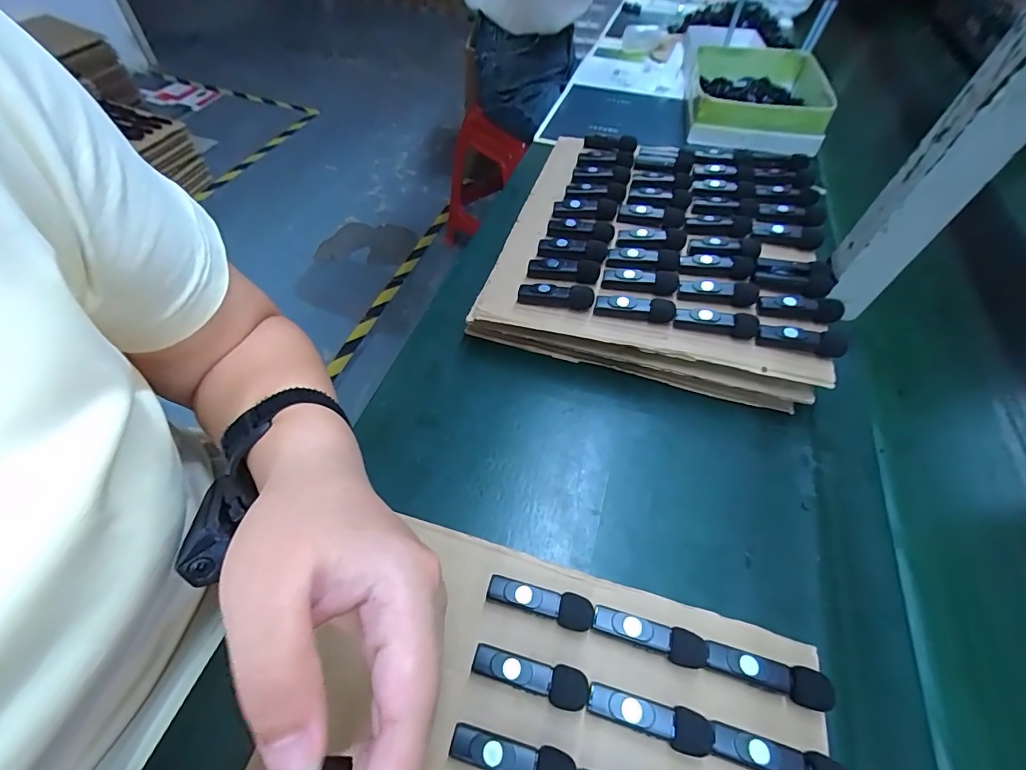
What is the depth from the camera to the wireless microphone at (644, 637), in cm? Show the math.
Opposite edges: (595, 613), (707, 657)
Physical span across the line of sight ≈ 7.2 cm
Apparent span = √((707 − 595)² + (657 − 613)²) = 120 px
Focal length ≈ 440 px
Depth = focal length × physical span / apparent span = 440 × 7.2 / 120 = 26.4 cm
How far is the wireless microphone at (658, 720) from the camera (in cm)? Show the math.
Opposite edges: (590, 689), (713, 743)
Physical span across the line of sight ≈ 7.3 cm
Apparent span = √((713 − 590)² + (743 − 689)²) = 134 px
Depth = focal length × physical span / apparent span = 440 × 7.3 / 134 = 24.0 cm
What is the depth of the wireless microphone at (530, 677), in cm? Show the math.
Opposite edges: (473, 661), (589, 694)
Physical span across the line of sight ≈ 6.9 cm
Apparent span = √((589 − 473)² + (694 − 661)²) = 121 px
Depth = focal length × physical span / apparent span = 440 × 6.9 / 121 = 25.1 cm
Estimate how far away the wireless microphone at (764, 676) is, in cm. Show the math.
Opposite edges: (707, 654), (835, 697)
Physical span across the line of sight ≈ 7.7 cm
Apparent span = √((835 − 707)² + (697 − 654)²) = 135 px
Depth = focal length × physical span / apparent span = 440 × 7.7 / 135 = 25.1 cm
